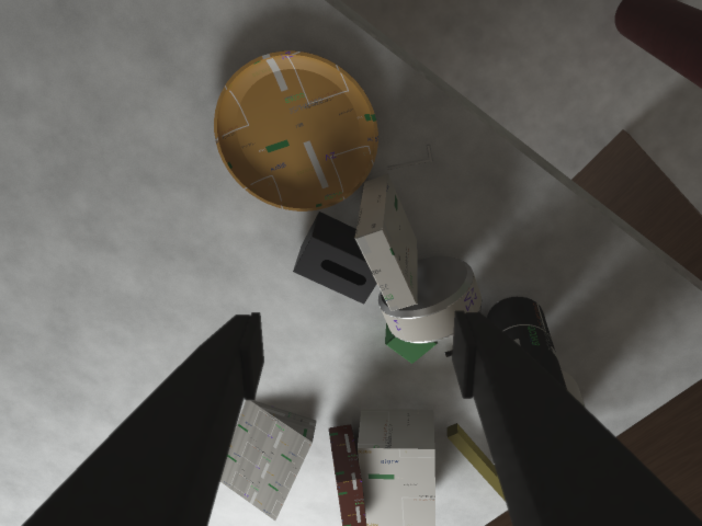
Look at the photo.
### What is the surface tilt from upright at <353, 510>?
77 deg.

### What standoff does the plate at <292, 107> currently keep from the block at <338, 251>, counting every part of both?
0.8 cm.

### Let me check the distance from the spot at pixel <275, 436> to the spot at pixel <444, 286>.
29.3 cm.

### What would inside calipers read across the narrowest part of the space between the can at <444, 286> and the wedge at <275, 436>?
19.2 cm.

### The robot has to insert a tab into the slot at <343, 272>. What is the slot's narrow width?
1.1 cm.

